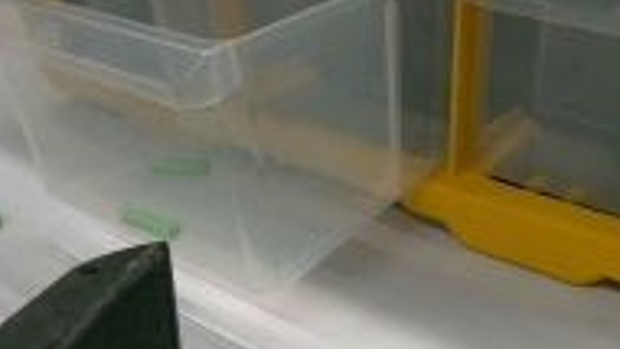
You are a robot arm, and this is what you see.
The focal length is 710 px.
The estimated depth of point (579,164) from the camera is 23.8 centimetres.
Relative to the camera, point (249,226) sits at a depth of 20.3 centimetres.
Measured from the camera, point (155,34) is 18.0 centimetres away.
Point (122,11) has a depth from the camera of 28.6 centimetres.
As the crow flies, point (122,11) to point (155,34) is 11.4 centimetres.
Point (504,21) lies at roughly 23.4 centimetres from the camera.
